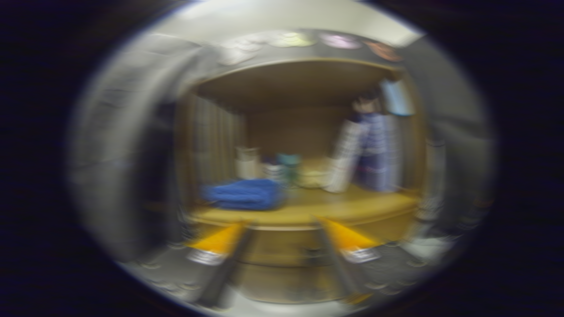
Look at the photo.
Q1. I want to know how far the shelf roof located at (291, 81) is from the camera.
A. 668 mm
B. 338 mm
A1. B. 338 mm

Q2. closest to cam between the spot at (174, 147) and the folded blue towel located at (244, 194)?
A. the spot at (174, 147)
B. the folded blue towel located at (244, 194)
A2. B. the folded blue towel located at (244, 194)

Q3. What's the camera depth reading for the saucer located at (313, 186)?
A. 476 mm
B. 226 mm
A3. A. 476 mm

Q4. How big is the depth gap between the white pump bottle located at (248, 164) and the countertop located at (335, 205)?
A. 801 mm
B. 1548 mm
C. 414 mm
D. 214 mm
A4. D. 214 mm

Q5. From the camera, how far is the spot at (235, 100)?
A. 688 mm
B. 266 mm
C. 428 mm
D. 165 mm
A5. C. 428 mm

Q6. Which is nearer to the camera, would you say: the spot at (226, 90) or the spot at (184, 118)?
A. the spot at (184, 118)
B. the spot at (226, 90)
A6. A. the spot at (184, 118)

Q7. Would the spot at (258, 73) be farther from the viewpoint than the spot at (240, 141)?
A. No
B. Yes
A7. A. No

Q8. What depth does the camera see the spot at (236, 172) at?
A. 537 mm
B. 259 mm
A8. A. 537 mm

